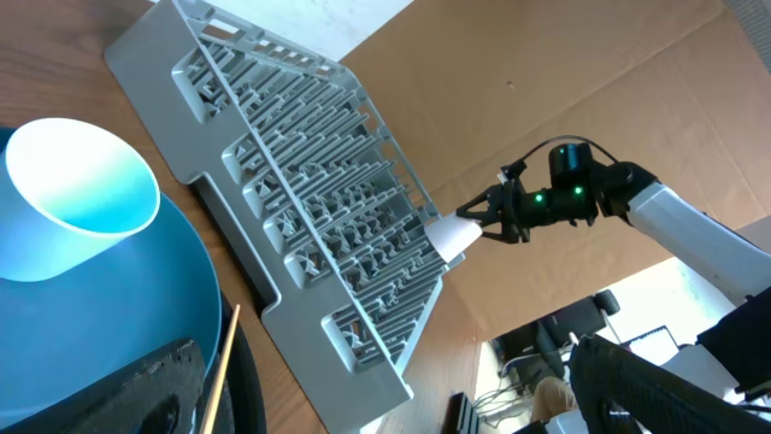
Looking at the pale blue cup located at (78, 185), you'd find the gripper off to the right in this shot.
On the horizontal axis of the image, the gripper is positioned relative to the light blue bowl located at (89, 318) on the right.
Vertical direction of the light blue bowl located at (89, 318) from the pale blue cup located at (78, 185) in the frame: down
